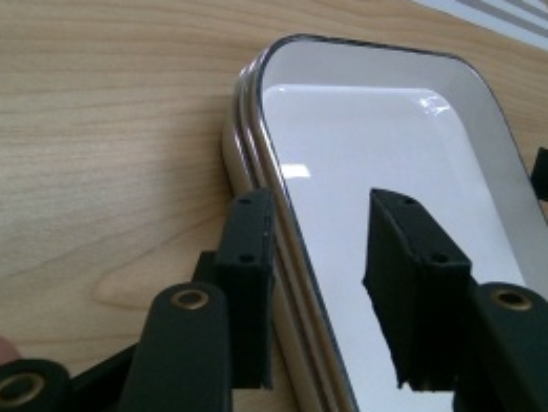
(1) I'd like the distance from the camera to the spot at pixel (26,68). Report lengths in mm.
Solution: The depth is 119 millimetres.
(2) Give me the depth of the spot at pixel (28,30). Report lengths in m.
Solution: Looks like 0.122 metres.
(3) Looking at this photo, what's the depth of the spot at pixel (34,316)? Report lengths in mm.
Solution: 104 millimetres.
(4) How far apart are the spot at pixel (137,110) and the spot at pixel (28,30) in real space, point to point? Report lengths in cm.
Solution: The distance is about 3.4 centimetres.
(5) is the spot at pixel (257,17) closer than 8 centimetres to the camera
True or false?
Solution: false
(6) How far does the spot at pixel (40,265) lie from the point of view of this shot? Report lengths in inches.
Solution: Estimated at 4.3 inches.
